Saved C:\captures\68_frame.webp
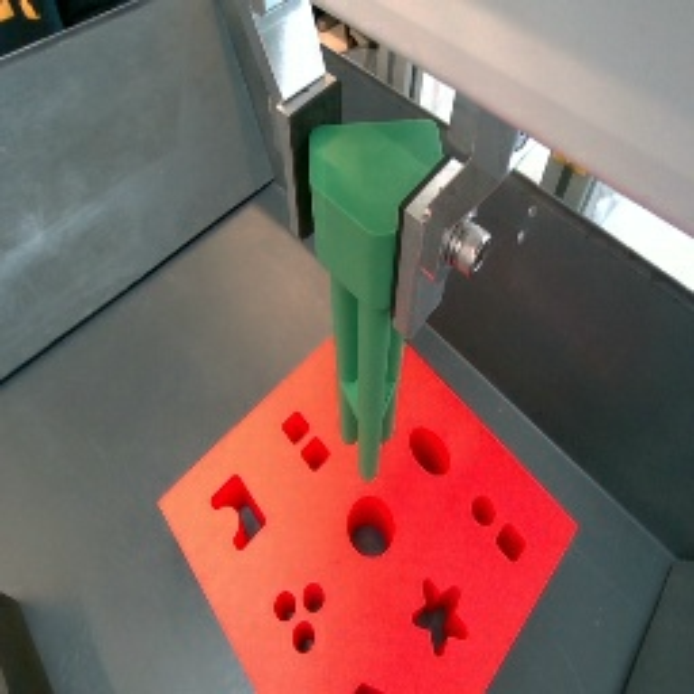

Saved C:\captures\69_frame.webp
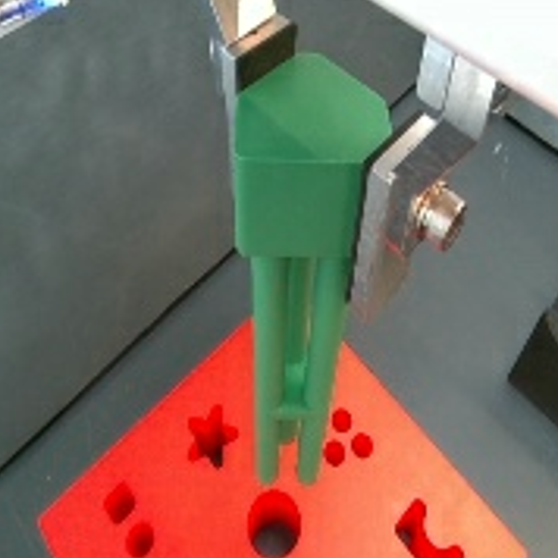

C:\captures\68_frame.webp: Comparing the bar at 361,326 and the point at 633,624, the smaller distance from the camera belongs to the bar at 361,326.
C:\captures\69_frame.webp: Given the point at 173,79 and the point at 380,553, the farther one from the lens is the point at 173,79.
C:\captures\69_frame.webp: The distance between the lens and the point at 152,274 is 44.2 cm.
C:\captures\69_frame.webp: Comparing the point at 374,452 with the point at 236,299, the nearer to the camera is the point at 374,452.
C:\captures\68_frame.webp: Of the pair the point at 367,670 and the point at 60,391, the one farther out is the point at 60,391.
